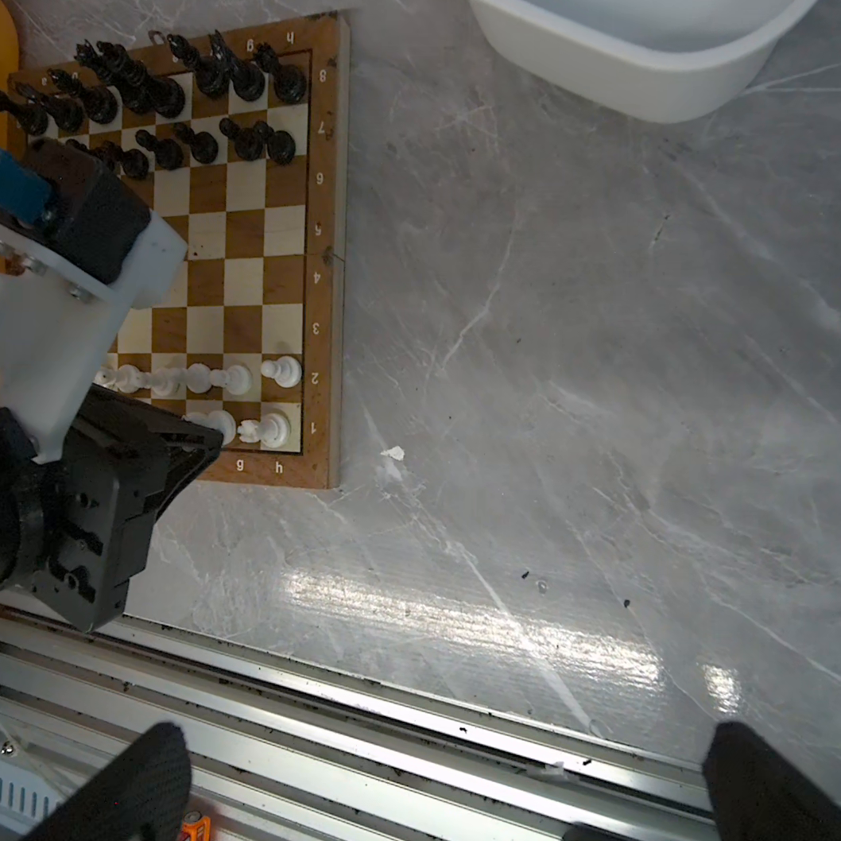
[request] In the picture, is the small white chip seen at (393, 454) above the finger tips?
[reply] Yes.
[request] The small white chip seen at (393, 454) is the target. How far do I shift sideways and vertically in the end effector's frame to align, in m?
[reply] Left by 0.027 meters; down by 0.051 meters.
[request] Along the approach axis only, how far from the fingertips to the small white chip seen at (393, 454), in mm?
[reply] 204 millimeters.
